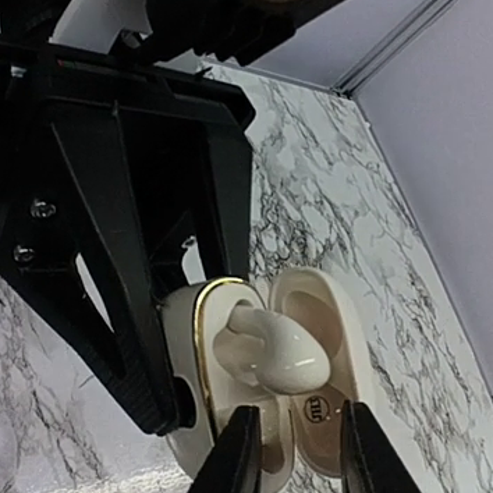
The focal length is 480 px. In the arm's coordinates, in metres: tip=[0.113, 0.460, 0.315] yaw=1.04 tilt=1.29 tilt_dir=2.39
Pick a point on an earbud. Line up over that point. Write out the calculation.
Earbud: pixel (291, 365)
Going straight down, the gripper lands at: (272, 434)
Gap right in the picture ≈ -0.009 m (measured parallel to the ground, though from here the point appears right of the landing spot)
Gap up in the picture ≈ 0.010 m
Picture right, in the arm's axes = (cos(yaw), sin(yaw)) = (cos(1.04), sin(1.04)) = (0.506, 0.862)
Picture up, in the arm's axes = (-sin(yaw), cos(yaw)) = (-0.862, 0.506)
Move = gap right × picture right + gap up × picture up = -0.009 × (0.506, 0.862) + 0.010 × (-0.862, 0.506) = (-0.013, -0.003) m
New position = tip + move = (0.113, 0.460) + (-0.013, -0.003) = (0.100, 0.457) m
Length of the move = √((-0.013)² + (-0.003)²) = 0.013 m
Already lined up (within 0.02 m)? 0.013 < 0.02, so yes
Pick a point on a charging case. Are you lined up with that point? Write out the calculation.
Charging case: pixel (301, 422)
Going straight down, the gripper lands at: (272, 434)
Gap right in the picture ≈ 0.009 m
Gap up in the picture ≈ 0.005 m
Picture right, in the arm's axes = (cos(yaw), sin(yaw)) = (cos(1.04), sin(1.04)) = (0.506, 0.862)
Picture up, in the arm's axes = (-sin(yaw), cos(yaw)) = (-0.862, 0.506)
Move = gap right × picture right + gap up × picture up = 0.009 × (0.506, 0.862) + 0.005 × (-0.862, 0.506) = (0.000, 0.010) m
New position = tip + move = (0.113, 0.460) + (0.000, 0.010) = (0.113, 0.470) m
Length of the move = √(0.000² + 0.010²) = 0.010 m
Lined up (within 0.02 m)? 0.010 < 0.02, so yes
